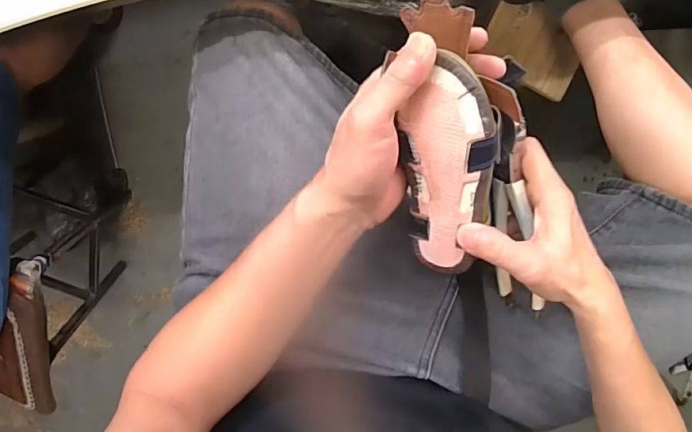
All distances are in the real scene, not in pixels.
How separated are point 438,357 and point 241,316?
0.17 meters

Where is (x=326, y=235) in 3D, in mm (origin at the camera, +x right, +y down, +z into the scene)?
(-13, 13, 315)

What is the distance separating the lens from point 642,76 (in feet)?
1.34

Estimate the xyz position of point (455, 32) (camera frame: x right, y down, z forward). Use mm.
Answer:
(67, -113, 281)

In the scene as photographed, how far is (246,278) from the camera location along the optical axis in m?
0.32

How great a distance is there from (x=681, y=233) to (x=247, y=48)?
0.43 m

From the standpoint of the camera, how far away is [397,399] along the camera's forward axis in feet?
1.16

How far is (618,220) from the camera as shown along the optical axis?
415 millimetres

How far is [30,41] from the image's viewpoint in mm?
665

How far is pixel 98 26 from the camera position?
1.01 metres

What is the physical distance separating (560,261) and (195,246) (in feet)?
1.04

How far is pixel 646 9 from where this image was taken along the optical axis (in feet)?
3.29

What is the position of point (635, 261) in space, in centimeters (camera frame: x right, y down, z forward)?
(25.7, 4.8, 38.2)

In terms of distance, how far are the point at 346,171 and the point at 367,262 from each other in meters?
0.15

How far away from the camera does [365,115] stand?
27.3cm

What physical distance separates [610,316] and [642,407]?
8.6 cm

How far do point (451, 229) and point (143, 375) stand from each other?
0.25 m

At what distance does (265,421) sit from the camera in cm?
34.6
